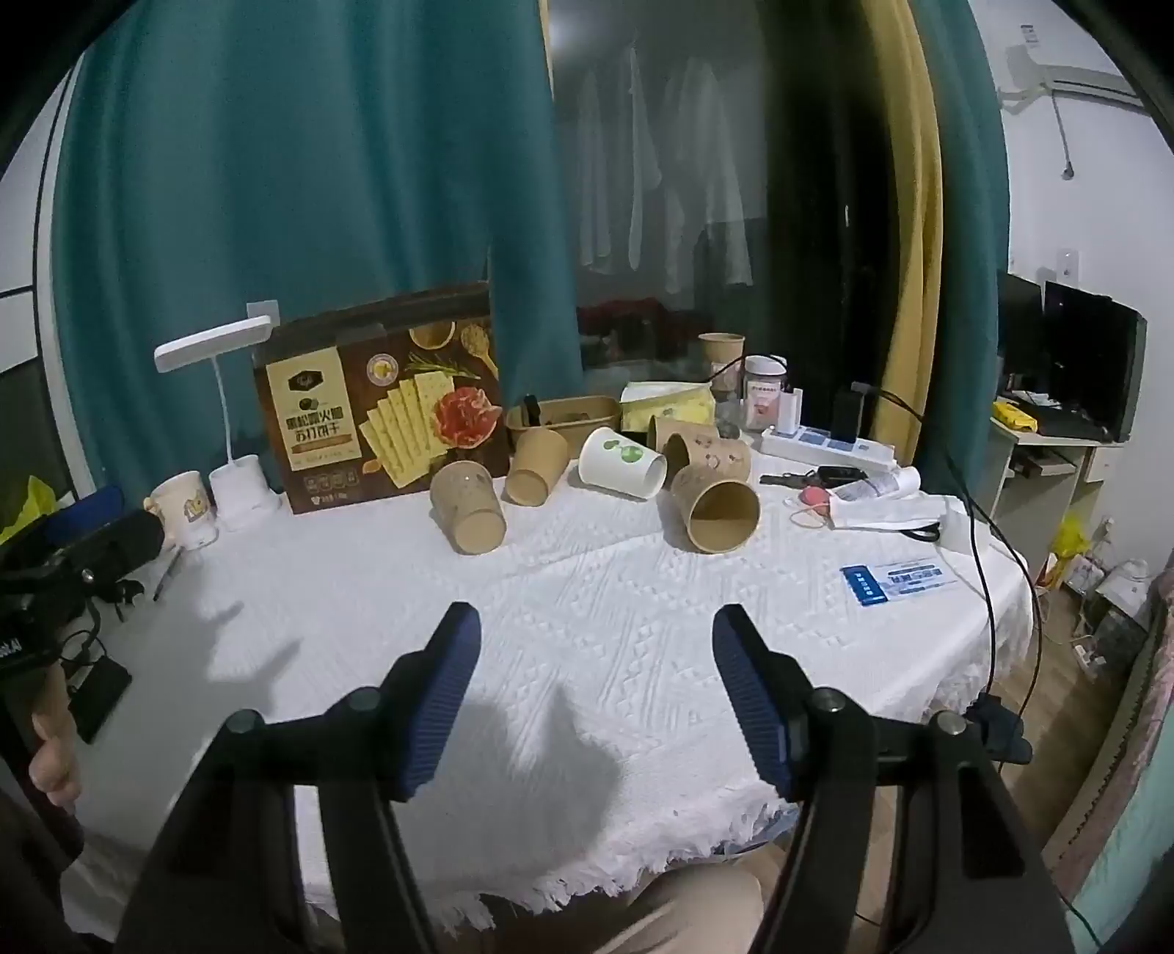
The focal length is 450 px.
> Give me the signed offset of the white desk lamp from the camera along each of the axes x right, y down, z forward, in metres.
(-0.542, 0.006, 0.536)
